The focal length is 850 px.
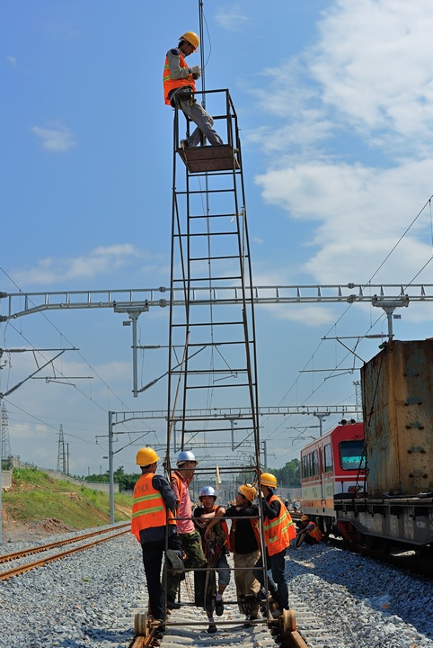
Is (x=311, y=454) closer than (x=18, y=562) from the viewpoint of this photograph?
No

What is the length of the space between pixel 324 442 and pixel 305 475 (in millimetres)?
4838

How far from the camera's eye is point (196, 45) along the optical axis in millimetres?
9438

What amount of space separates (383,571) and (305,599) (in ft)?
10.1

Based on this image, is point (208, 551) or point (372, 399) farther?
point (372, 399)

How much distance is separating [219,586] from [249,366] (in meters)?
2.65

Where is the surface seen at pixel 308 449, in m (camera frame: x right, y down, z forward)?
(3.00, 4.08, 27.56)

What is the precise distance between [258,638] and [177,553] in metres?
1.20

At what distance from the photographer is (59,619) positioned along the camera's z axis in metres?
10.7

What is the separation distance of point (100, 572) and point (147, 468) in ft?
35.8

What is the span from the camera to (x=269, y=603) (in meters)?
9.12

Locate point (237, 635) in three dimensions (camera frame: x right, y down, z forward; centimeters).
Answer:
(22, 325, 884)

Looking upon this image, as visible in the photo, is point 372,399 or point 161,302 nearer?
point 372,399

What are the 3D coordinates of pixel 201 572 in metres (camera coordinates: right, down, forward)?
(-0.16, 2.75, 9.37)

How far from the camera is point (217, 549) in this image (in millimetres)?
9430

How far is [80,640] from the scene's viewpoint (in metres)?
8.84

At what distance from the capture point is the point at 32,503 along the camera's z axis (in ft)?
153

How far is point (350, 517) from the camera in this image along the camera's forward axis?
18.3 metres

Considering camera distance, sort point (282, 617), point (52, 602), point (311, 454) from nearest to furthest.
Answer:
point (282, 617) < point (52, 602) < point (311, 454)

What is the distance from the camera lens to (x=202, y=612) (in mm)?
10812

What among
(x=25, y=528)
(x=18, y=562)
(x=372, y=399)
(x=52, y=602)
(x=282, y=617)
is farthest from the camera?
(x=25, y=528)

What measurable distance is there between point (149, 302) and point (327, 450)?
6.56 metres

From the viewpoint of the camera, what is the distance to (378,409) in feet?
51.3
